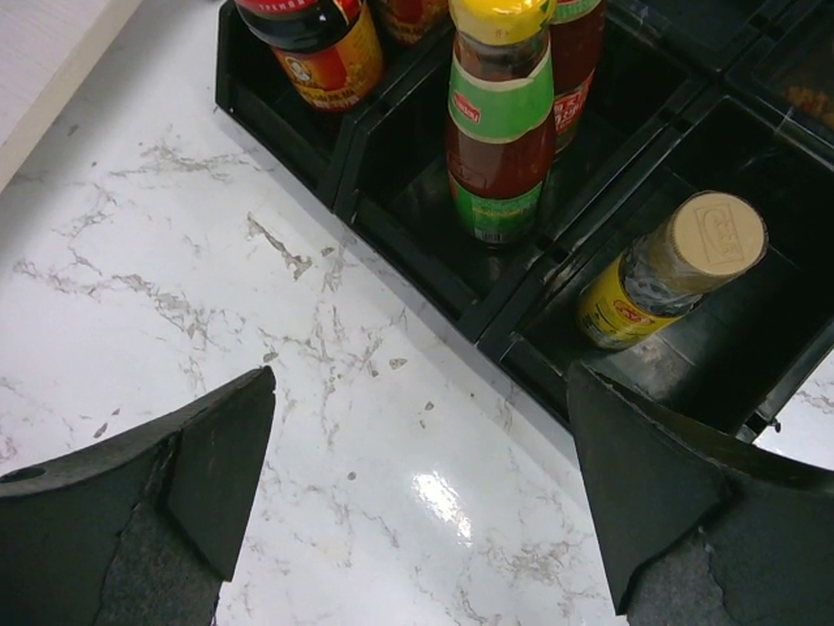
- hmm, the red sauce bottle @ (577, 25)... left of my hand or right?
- Confirmed: right.
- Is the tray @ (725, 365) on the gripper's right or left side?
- It's right for the tray @ (725, 365).
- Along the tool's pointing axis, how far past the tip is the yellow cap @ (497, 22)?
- 8.0 centimeters in the pointing direction.
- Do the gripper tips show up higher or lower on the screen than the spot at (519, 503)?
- In the shot, the gripper tips appear higher than the spot at (519, 503).
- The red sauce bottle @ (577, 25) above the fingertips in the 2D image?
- Yes.
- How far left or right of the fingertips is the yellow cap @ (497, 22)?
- Around 2.3 centimeters to the right.
